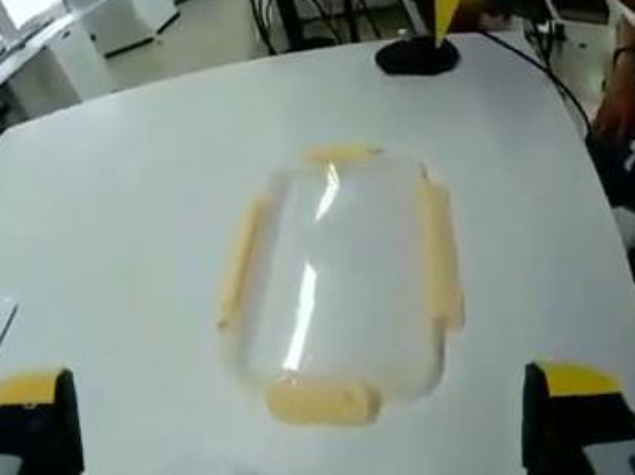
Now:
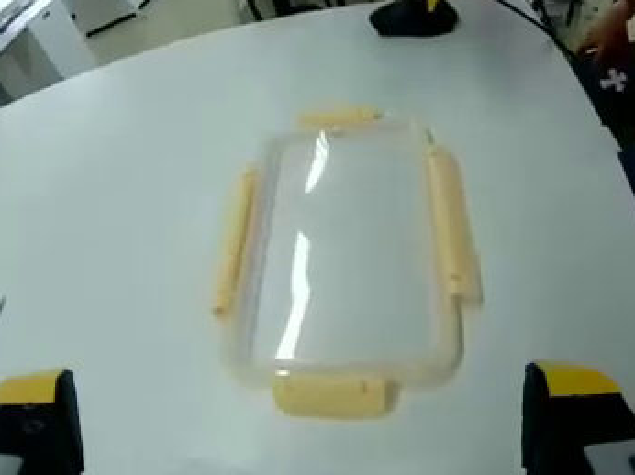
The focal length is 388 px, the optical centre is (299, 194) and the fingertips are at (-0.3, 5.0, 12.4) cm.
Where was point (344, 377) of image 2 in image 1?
[331, 388]
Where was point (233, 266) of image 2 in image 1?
[238, 285]
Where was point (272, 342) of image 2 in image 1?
[272, 353]
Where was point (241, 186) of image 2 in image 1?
[248, 213]
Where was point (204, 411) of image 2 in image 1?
[203, 416]
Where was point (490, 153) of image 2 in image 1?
[482, 187]
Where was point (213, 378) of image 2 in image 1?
[213, 386]
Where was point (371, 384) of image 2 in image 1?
[356, 394]
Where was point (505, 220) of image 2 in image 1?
[491, 251]
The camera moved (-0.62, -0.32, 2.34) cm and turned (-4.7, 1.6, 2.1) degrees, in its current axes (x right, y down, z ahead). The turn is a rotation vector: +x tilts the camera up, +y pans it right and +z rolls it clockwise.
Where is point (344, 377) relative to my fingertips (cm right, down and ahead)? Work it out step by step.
In image 1: (331, 388)
Lens distortion: too large to triangulate
Estimated depth ≈ 19.2 cm
Right of the camera ≈ 2.4 cm
Down from the camera ≈ 9.9 cm
From the fingertips = (right, down, depth) - fingertips = (2.4, 9.9, 19.2) - (-0.3, 5.0, 12.4) = (2.7, 4.9, 6.8) cm
Between the fingers? no
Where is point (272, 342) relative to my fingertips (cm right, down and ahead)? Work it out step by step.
In image 1: (272, 353)
Lens distortion: too large to triangulate
Estimated depth ≈ 22.2 cm
Right of the camera ≈ -1.7 cm
Down from the camera ≈ 8.9 cm
From the fingertips = (right, down, depth) - fingertips = (-1.7, 8.9, 22.2) - (-0.3, 5.0, 12.4) = (-1.4, 3.9, 9.8) cm
Between the fingers? no
